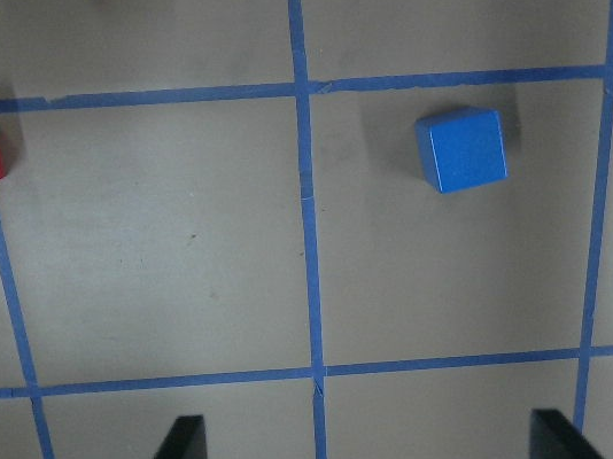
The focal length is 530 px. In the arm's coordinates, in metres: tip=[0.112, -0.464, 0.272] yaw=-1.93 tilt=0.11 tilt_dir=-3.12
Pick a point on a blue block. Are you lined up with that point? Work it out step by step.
Blue block: pixel (462, 142)
Where the gripper would land: (326, 231)
Error right in the image: about 0.093 m
Error up in the image: about 0.071 m
Image right, in the arm's axes = (cos(yaw), sin(yaw)) = (cos(-1.93), sin(-1.93)) = (-0.352, -0.936)
Image up, in the arm's axes = (-sin(yaw), cos(yaw)) = (0.936, -0.352)
Move = error right * image right + error up * image up = 0.093 * (-0.352, -0.936) + 0.071 * (0.936, -0.352) = (0.034, -0.112) m
New position = tip + move = (0.112, -0.464) + (0.034, -0.112) = (0.146, -0.576) m
Length of the move = sqrt(0.034^2 + (-0.112)^2) = 0.117 m
Lined up (within 0.02 m)? 0.117 >= 0.02, so no
